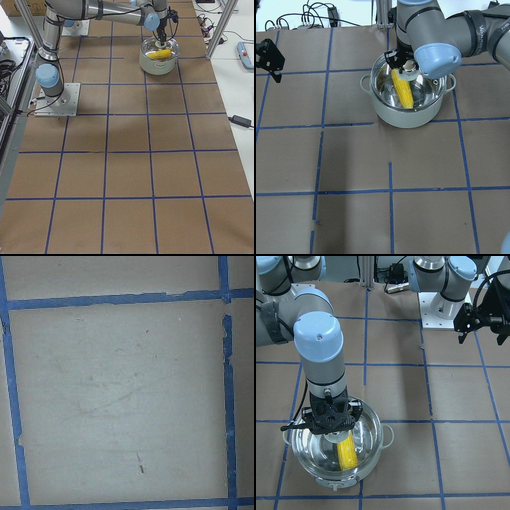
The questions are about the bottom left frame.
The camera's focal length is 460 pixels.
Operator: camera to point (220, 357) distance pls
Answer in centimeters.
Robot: 48.9
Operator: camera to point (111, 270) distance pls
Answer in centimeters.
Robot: 48.3
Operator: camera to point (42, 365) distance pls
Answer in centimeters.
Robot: 51.8
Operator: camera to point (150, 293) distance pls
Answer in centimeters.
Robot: 48.3
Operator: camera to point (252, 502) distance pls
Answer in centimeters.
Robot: 52.5
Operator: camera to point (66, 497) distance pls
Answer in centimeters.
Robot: 55.4
